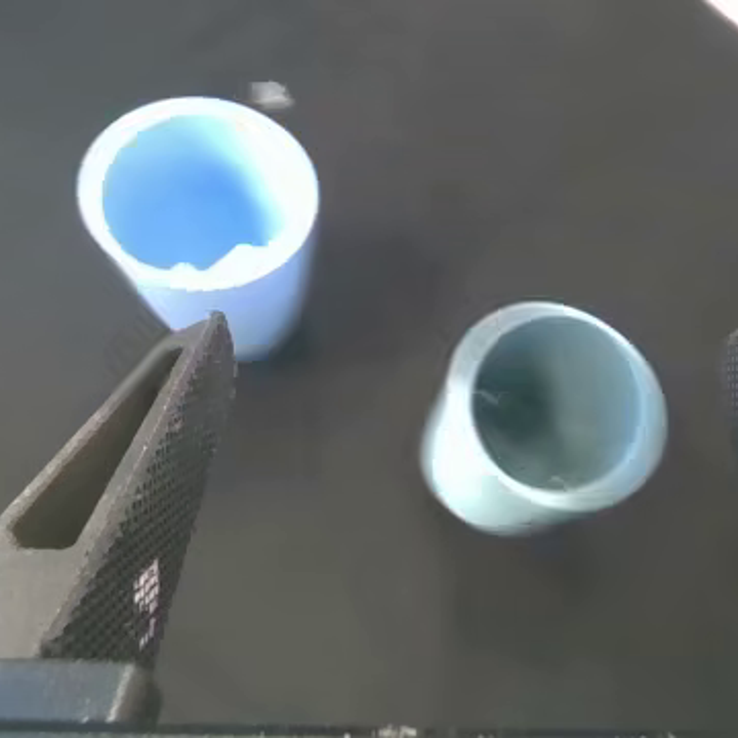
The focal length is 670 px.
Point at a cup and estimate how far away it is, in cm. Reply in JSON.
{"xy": [197, 183], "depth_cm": 27.6}
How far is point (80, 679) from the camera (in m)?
0.065
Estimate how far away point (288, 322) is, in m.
0.312
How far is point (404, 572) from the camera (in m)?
0.297
